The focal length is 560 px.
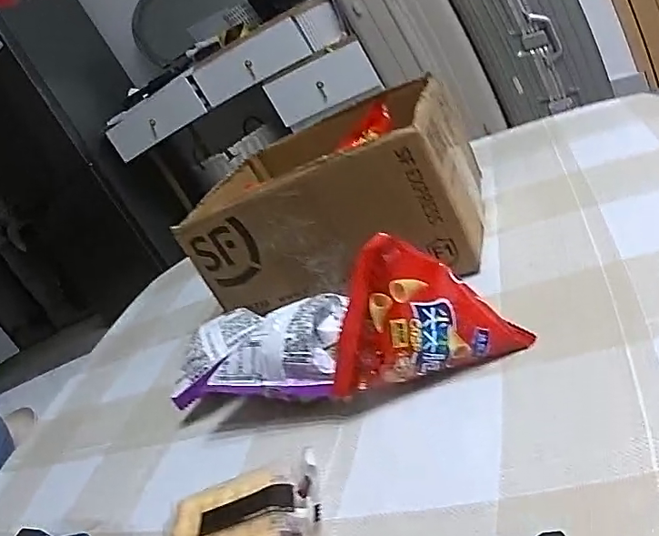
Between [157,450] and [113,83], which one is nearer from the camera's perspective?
[157,450]

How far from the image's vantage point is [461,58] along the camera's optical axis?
5.459 ft

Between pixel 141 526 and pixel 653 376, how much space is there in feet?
1.022

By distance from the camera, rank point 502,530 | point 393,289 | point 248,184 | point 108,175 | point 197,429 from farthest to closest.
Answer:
point 108,175
point 248,184
point 197,429
point 393,289
point 502,530

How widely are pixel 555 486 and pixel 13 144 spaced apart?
8.451ft

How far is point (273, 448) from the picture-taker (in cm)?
31.9

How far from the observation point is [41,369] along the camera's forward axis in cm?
256.1

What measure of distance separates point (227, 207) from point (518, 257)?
20.6 cm

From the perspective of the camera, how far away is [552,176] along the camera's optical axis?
1.496ft

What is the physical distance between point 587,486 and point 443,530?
0.066 metres

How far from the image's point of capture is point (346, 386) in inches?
11.60

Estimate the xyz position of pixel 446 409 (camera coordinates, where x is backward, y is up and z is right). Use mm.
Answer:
(-278, -71, 62)

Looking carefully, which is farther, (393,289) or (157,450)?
(157,450)

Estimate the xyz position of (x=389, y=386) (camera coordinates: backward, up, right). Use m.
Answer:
(-0.314, -0.067, 0.035)

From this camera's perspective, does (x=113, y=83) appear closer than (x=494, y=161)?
No

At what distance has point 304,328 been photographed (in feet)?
1.063

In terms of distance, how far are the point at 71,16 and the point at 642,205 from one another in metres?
2.580

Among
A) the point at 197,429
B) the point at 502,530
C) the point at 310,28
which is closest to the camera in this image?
the point at 502,530

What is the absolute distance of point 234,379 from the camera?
0.336 meters

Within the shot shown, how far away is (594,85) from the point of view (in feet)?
5.177

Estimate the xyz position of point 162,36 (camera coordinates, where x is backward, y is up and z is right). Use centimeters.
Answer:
(-225.1, 105.5, -70.7)

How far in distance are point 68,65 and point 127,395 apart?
2164mm

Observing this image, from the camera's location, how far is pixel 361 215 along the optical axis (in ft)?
1.218
